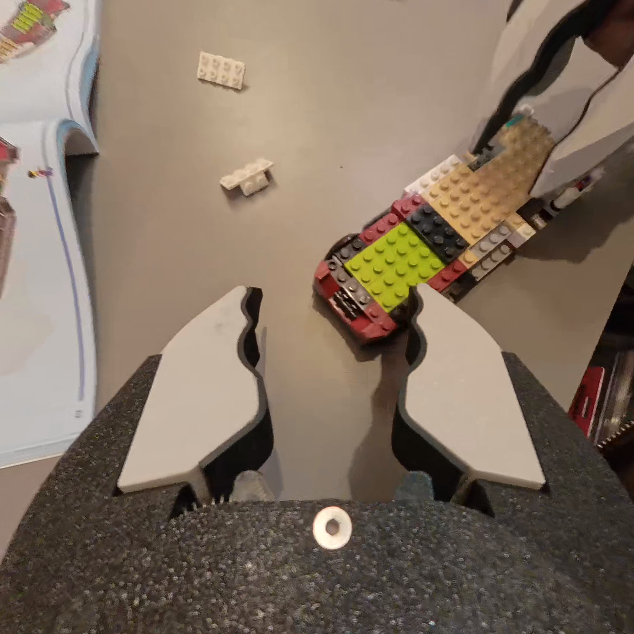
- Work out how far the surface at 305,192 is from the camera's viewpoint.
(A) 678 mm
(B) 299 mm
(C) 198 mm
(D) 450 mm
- C
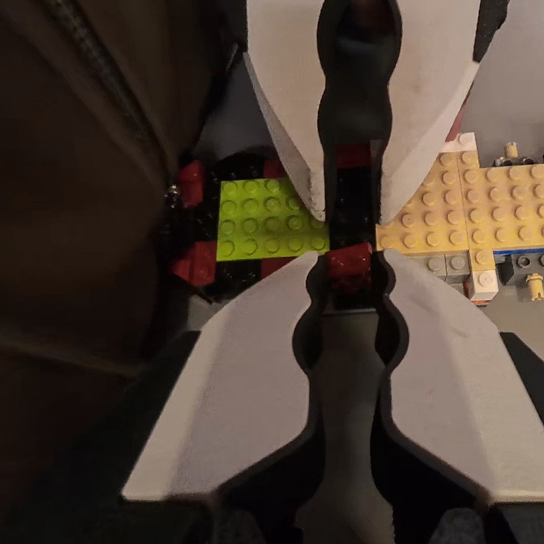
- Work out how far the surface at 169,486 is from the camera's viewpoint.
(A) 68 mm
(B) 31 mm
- A
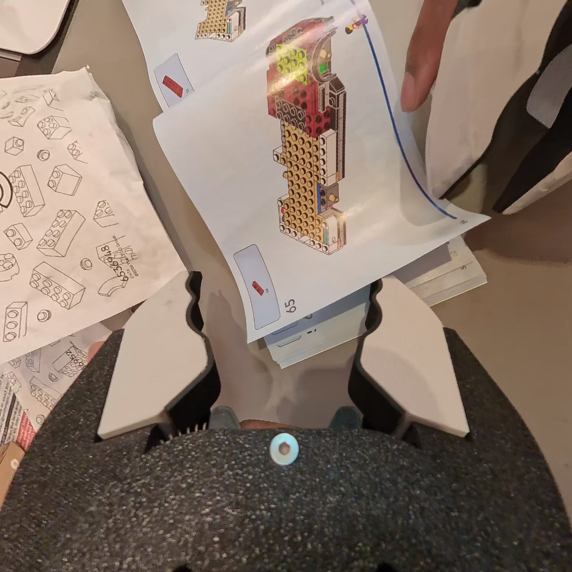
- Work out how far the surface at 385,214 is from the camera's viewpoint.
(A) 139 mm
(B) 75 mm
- A
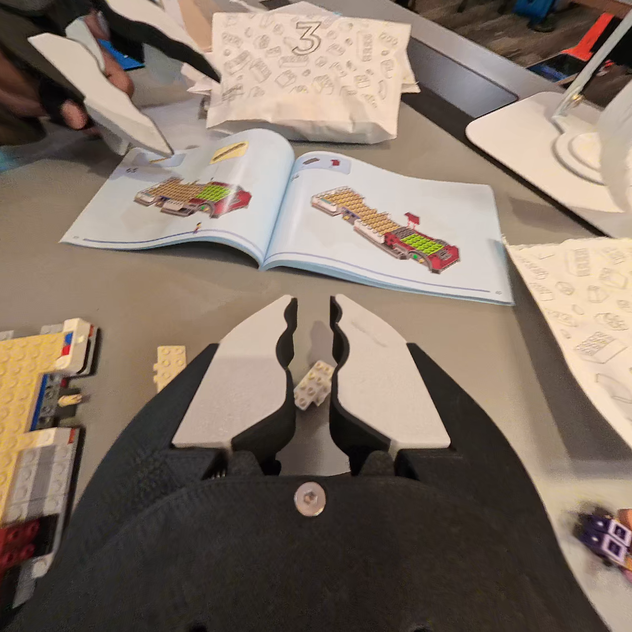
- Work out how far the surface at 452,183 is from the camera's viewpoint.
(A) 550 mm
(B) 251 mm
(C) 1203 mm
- B
